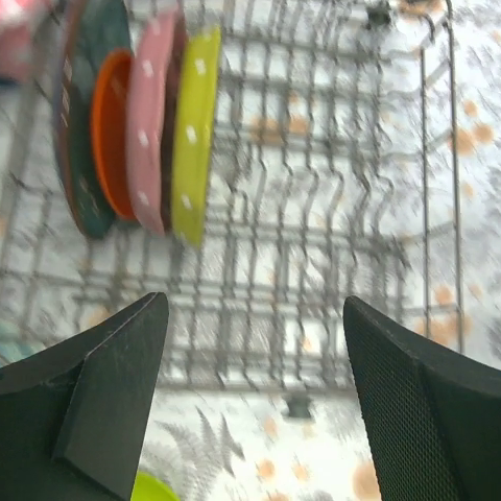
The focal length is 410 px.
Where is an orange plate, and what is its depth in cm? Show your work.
Pixel: (110, 98)
Edge pixels: (110, 52), (113, 210)
Size in pixels = √((113 - 110)² + (210 - 52)²) = 158 px
True size ≈ 12.8 cm
Depth = focal length × true size / size in pixels = 410 × 12.8 / 158 = 33.2 cm
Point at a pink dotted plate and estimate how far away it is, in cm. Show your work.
Pixel: (156, 68)
Edge pixels: (129, 117), (173, 121)
Size in pixels = √((173 - 129)² + (121 - 117)²) = 44 px
True size ≈ 3.1 cm
Depth = focal length × true size / size in pixels = 410 × 3.1 / 44 = 28.9 cm
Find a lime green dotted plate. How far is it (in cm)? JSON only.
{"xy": [193, 135], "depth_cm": 28.0}
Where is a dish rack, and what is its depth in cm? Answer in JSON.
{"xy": [334, 125], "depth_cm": 50.8}
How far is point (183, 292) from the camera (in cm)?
43.7
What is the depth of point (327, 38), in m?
0.528
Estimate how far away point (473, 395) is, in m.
0.063
